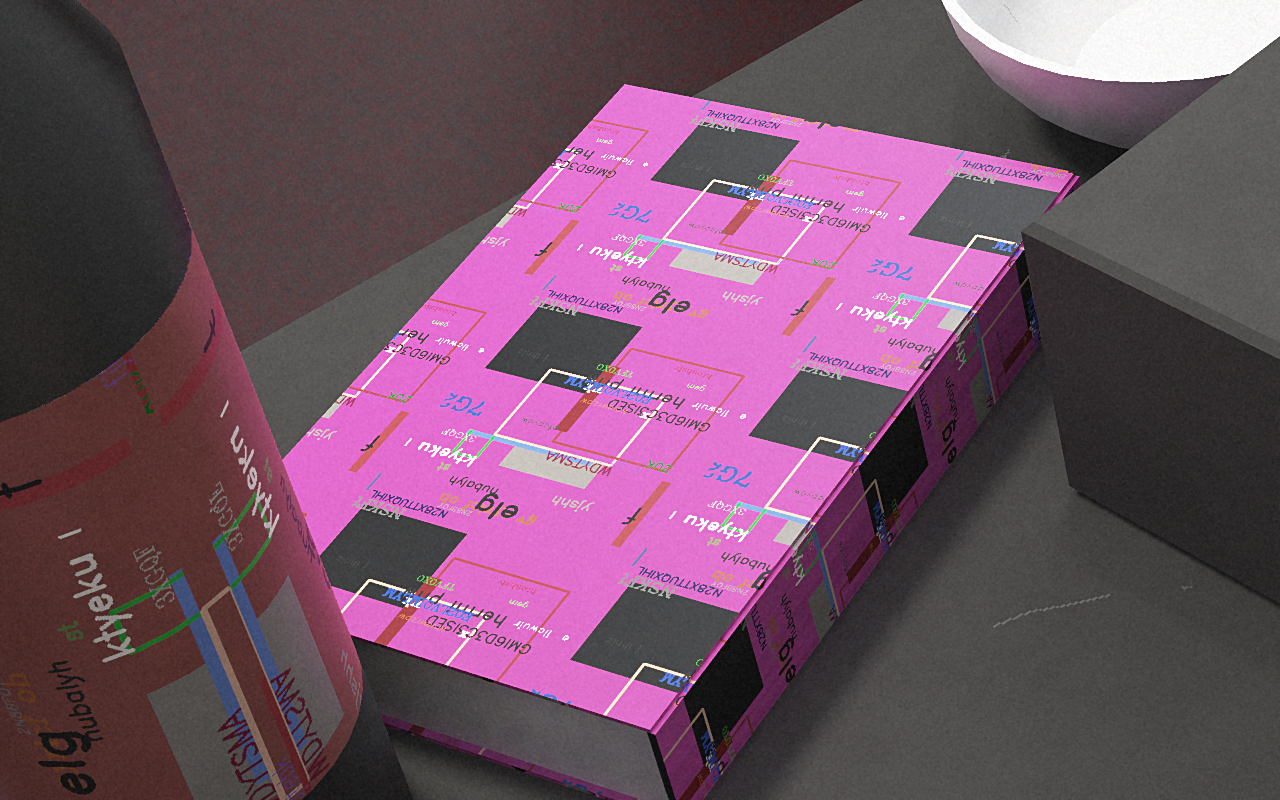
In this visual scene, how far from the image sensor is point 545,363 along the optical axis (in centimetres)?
74.0

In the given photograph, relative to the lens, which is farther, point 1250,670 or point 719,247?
point 719,247

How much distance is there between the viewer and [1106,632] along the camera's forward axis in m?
0.68

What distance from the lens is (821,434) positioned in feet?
2.30

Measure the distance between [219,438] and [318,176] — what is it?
69.29 inches

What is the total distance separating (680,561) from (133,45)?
75.00 inches

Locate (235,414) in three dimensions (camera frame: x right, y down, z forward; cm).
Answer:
(-7.2, 0.3, 60.0)

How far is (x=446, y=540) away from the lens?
70.3 cm

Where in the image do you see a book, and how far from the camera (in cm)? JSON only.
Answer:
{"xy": [665, 432], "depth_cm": 71.4}

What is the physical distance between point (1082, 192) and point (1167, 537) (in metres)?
0.07

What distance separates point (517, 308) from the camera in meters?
0.76

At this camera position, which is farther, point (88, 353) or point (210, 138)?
point (210, 138)

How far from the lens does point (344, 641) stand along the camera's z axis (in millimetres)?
648

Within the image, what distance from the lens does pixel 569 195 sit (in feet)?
2.58

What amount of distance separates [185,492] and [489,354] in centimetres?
16.7

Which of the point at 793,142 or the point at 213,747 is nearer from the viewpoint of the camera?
the point at 213,747

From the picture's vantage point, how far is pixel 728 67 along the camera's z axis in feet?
7.64

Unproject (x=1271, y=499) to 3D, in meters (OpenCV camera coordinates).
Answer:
(0.122, 0.019, 0.652)
